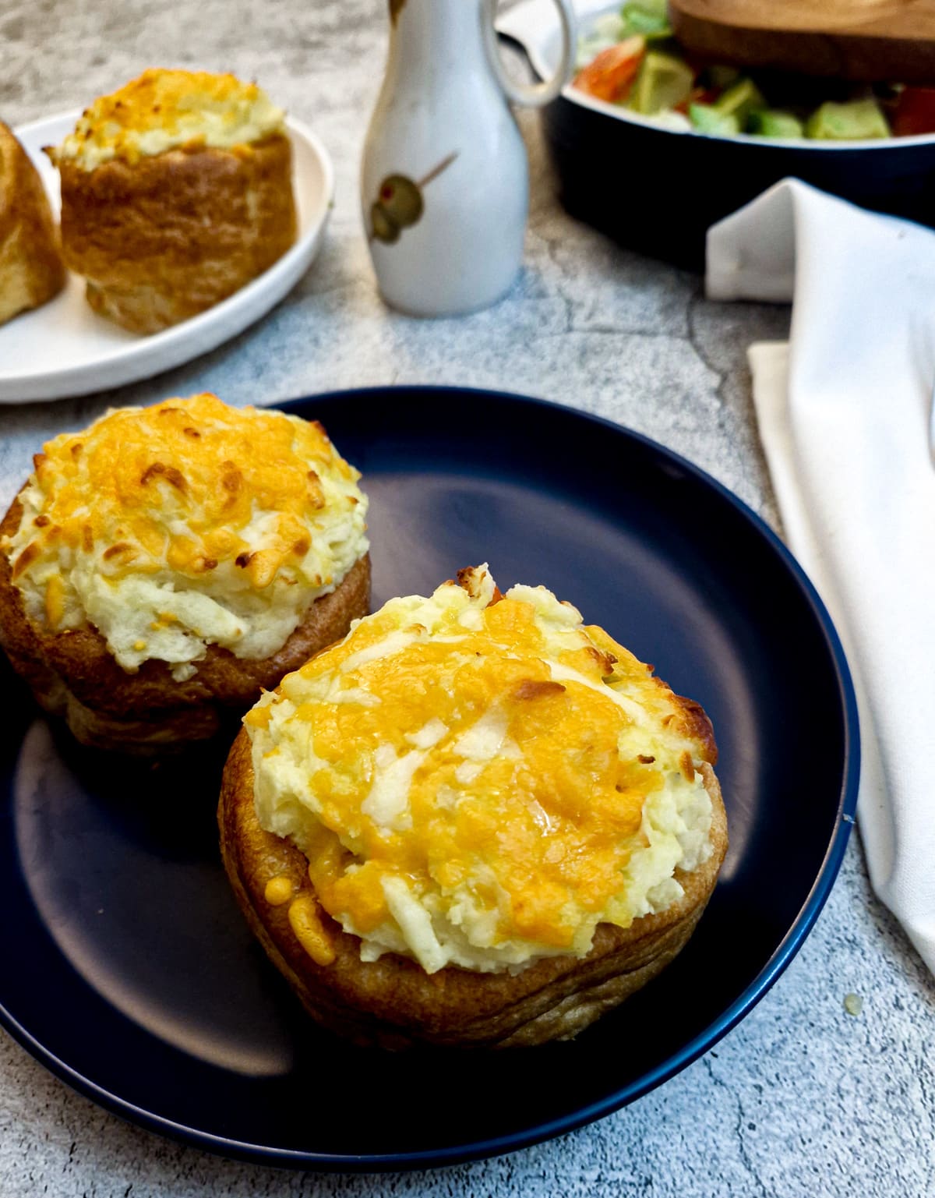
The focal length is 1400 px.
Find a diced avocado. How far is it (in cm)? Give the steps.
Position in the image: (848, 121)
Edge pixels: (806, 125), (885, 118)
Apparent span = √((885 − 806)² + (125 − 118)²) = 79 px
Actual span ≈ 2.1 cm
Depth = focal length × actual span / apparent span = 1400 × 2.1 / 79 = 37.2 cm
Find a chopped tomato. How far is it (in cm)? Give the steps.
Position in the image: (612, 71)
Edge pixels: (588, 93), (644, 42)
Apparent span = √((644 − 588)² + (93 − 42)²) = 76 px
Actual span ≈ 2.2 cm
Depth = focal length × actual span / apparent span = 1400 × 2.2 / 76 = 40.5 cm
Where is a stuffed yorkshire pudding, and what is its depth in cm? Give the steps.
Position in the image: (471, 822)
Edge pixels: (227, 858), (715, 782)
Apparent span = √((715 − 227)² + (858 − 782)²) = 494 px
Actual span ≈ 8.5 cm
Depth = focal length × actual span / apparent span = 1400 × 8.5 / 494 = 24.1 cm
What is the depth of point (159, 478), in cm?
27.3
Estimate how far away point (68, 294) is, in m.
0.39
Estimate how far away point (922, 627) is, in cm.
29.9
